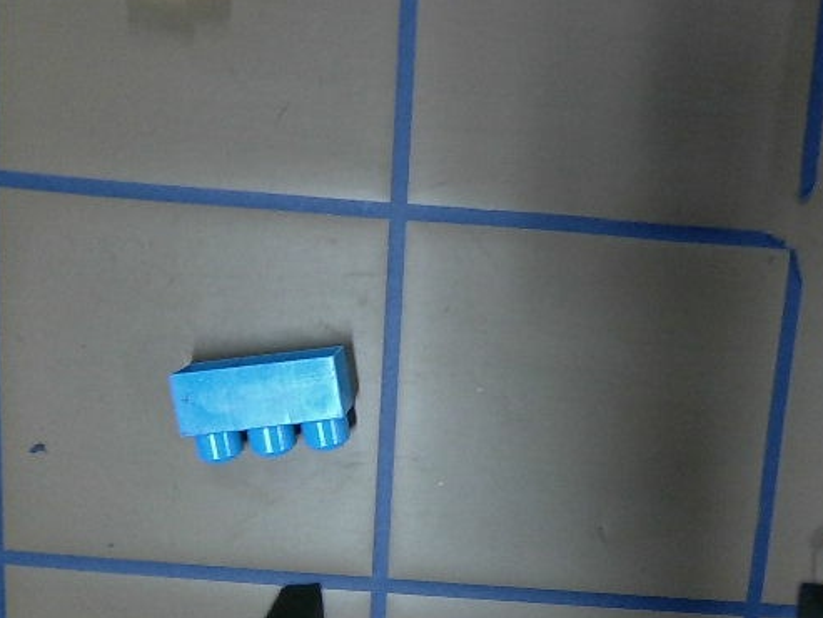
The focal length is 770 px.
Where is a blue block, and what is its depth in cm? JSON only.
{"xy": [264, 395], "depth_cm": 44.2}
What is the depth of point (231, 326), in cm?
46.7
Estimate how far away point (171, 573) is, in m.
0.489
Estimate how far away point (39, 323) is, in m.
0.464
